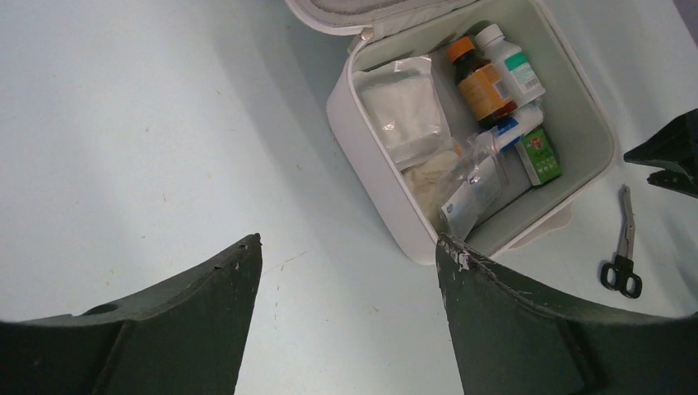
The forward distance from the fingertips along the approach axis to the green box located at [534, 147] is 23.0 cm.
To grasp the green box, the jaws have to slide right.
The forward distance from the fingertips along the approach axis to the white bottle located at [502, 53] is 30.2 cm.
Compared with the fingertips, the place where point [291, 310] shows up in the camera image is lower.
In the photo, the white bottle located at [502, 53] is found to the right of the gripper.
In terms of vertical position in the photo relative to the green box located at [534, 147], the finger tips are further down.
